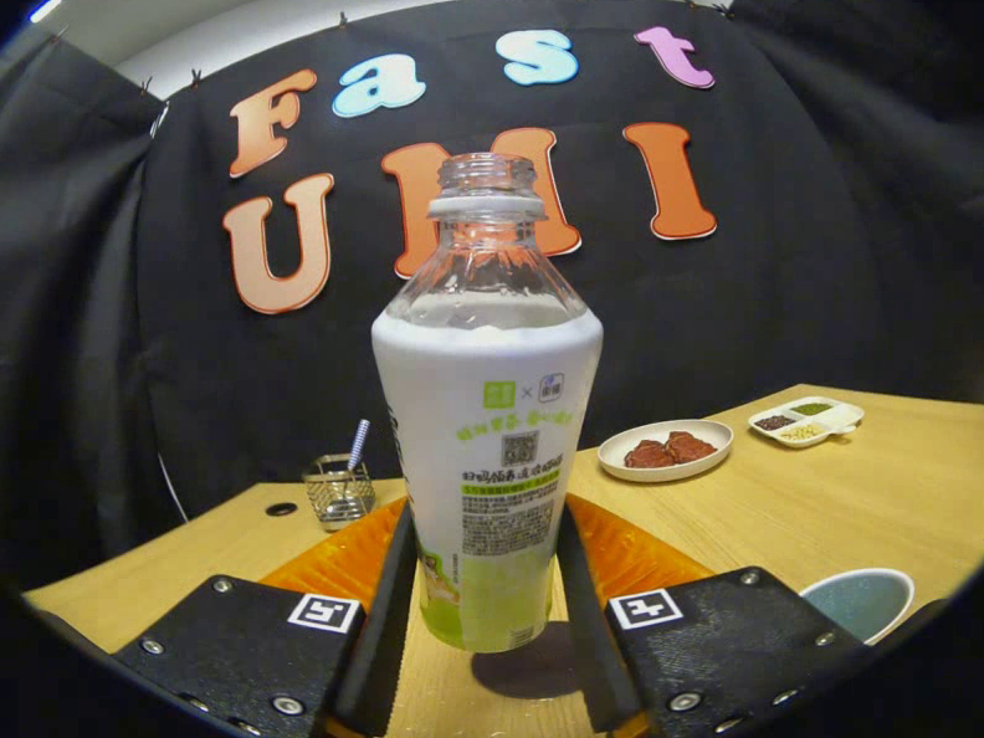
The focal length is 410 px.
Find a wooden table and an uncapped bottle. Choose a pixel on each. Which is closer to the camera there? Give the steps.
Wooden table: at (799, 521), depth ≈ 22.0 cm
Uncapped bottle: at (486, 460), depth ≈ 8.9 cm
Depths: 8.9 < 22.0
Closer to the camera: uncapped bottle
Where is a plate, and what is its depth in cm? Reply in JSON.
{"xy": [666, 451], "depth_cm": 44.6}
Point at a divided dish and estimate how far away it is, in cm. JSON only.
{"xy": [806, 421], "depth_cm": 38.8}
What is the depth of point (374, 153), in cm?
71.9
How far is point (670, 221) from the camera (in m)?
0.696
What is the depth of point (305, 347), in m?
0.716
